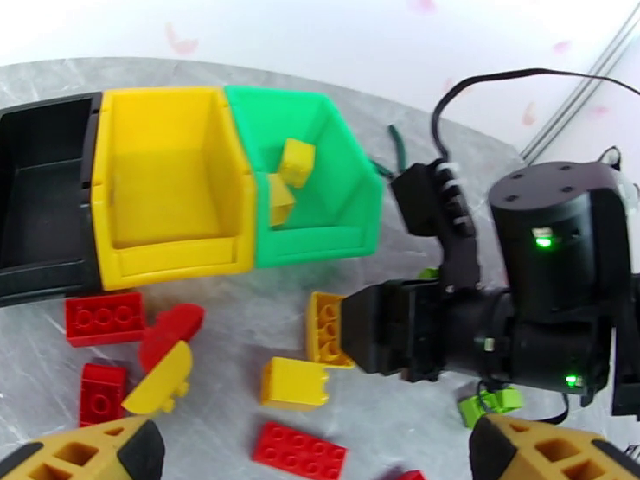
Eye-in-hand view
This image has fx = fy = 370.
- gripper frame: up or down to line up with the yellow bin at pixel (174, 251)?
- down
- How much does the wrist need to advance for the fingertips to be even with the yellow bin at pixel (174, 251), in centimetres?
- 16.9 cm
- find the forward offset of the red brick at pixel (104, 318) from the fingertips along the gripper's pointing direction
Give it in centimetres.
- 12.8 cm
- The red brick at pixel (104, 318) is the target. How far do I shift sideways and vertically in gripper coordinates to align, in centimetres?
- 16.0 cm left, 5.8 cm down
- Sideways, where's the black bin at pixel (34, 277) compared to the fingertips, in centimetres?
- 20.8 cm left
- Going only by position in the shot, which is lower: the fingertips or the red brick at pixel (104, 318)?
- the fingertips
